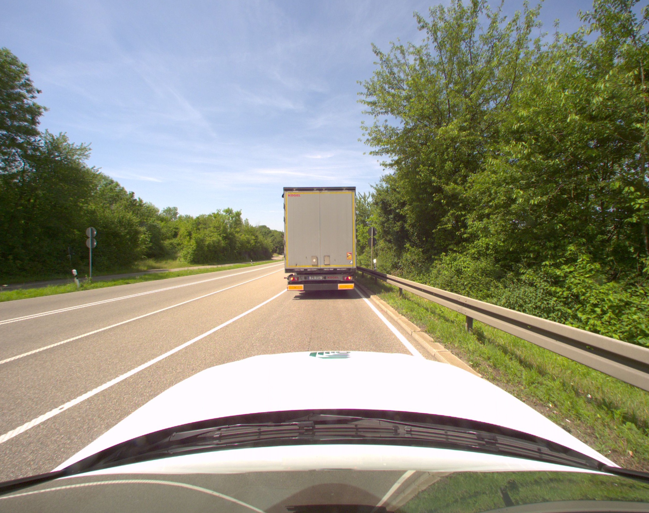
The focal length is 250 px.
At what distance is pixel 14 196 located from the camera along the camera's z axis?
18239 millimetres

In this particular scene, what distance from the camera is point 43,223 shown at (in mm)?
18780

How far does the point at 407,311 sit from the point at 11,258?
82.0ft

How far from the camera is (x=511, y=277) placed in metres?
6.35

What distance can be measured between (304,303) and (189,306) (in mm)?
3655

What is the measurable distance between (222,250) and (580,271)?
55105mm

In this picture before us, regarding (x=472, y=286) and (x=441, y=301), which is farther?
(x=472, y=286)

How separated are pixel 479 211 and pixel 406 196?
13.4 ft

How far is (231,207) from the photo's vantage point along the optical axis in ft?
221

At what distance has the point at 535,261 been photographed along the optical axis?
5949 millimetres

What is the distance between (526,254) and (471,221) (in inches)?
103

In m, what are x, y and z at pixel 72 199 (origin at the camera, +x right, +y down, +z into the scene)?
(-18.84, -4.19, 19.03)

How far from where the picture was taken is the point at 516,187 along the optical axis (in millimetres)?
6358

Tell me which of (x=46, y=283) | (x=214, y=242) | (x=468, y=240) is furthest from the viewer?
(x=214, y=242)

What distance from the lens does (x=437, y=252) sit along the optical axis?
45.0ft

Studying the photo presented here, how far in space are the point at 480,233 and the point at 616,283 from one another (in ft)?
8.82

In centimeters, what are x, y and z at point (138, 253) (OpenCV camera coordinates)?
(-2488, -38, 3401)

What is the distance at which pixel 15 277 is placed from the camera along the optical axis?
1664 centimetres

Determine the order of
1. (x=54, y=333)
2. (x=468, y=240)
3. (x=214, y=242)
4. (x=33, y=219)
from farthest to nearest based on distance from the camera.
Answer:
(x=214, y=242) → (x=33, y=219) → (x=468, y=240) → (x=54, y=333)

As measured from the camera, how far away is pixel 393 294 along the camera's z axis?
335 inches

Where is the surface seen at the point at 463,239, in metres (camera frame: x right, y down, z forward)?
(5.85, -0.69, 10.58)

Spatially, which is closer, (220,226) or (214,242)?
(214,242)

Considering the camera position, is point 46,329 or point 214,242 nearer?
point 46,329
